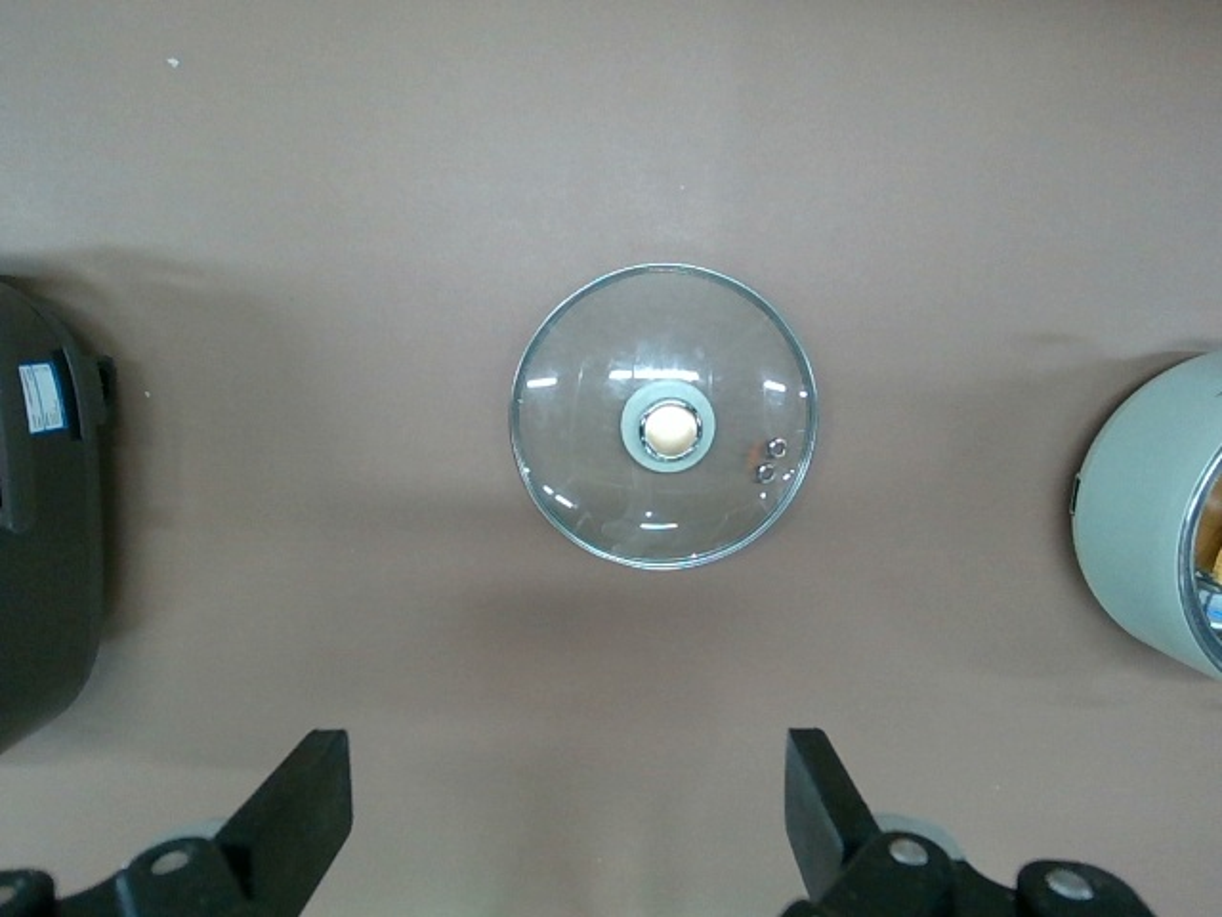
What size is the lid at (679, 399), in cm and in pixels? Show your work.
Actual span ≈ 23.9 cm
Edges: (555, 525), (772, 307)
Span in pixels = √((772 − 555)² + (525 − 307)²) = 308 px
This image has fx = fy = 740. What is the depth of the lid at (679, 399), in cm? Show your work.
Distance = focal length × actual span ÷ span in pixels = 740 × 23.9 ÷ 308 = 57.4 cm
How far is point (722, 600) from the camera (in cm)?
60.6
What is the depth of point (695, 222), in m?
0.553
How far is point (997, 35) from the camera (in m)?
0.531
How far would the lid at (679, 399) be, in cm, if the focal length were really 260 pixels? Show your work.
Distance = focal length × actual span ÷ span in pixels = 260 × 23.9 ÷ 308 = 20.2 cm
